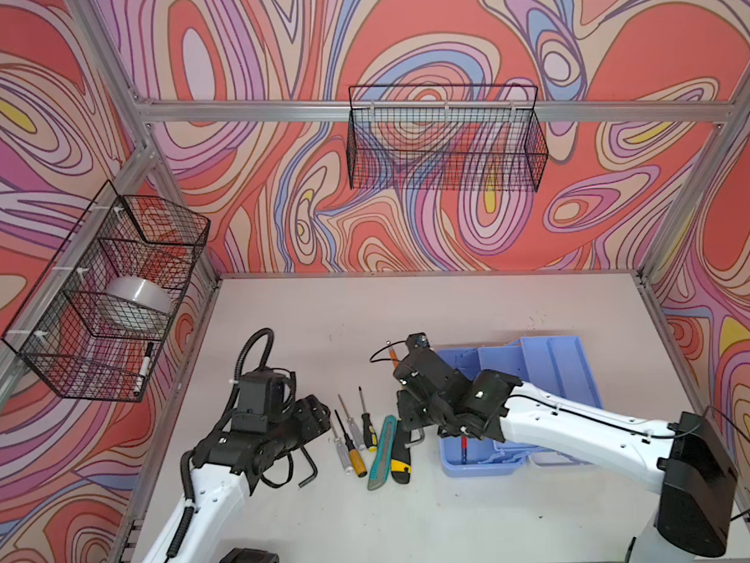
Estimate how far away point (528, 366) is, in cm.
89.6
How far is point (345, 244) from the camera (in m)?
1.206
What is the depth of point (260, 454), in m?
0.572
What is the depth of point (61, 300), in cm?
68.1
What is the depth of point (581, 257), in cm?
126.2
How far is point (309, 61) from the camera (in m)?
0.878
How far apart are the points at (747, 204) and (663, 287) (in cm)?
37.5
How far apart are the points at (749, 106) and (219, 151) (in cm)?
110.2
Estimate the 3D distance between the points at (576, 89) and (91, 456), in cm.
115.1
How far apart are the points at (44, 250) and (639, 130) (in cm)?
113.7
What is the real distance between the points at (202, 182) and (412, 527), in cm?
88.0
